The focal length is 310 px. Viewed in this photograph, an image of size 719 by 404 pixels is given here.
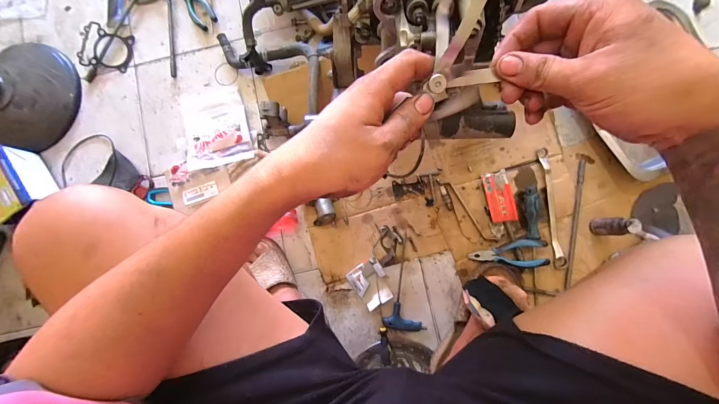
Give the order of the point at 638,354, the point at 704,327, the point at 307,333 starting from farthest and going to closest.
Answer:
1. the point at 307,333
2. the point at 638,354
3. the point at 704,327

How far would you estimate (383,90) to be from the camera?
0.706 ft

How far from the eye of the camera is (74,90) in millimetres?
822

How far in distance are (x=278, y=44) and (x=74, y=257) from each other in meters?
0.718

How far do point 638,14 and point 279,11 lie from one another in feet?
2.375

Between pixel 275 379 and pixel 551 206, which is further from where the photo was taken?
pixel 551 206

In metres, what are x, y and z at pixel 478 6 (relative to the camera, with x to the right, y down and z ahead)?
(0.080, -0.131, 0.208)

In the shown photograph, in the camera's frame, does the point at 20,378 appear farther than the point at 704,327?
No

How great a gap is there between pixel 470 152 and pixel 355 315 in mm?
451

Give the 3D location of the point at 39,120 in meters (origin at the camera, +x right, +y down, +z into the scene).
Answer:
(-0.804, -0.205, 0.786)

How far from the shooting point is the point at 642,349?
0.281 meters

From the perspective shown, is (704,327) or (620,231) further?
(620,231)

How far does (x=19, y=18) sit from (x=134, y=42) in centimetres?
39.9

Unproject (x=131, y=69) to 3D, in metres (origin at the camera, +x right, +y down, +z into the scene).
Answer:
(-0.604, -0.352, 0.827)

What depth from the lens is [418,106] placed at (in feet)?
0.750

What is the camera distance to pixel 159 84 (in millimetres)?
808

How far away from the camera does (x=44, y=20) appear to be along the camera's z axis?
892 millimetres

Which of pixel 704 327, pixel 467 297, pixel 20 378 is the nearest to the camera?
pixel 20 378

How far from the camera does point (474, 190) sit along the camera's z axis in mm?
701

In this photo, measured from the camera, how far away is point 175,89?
807 millimetres

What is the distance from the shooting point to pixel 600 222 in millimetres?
650

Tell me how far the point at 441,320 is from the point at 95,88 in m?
1.058

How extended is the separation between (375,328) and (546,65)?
0.623 meters
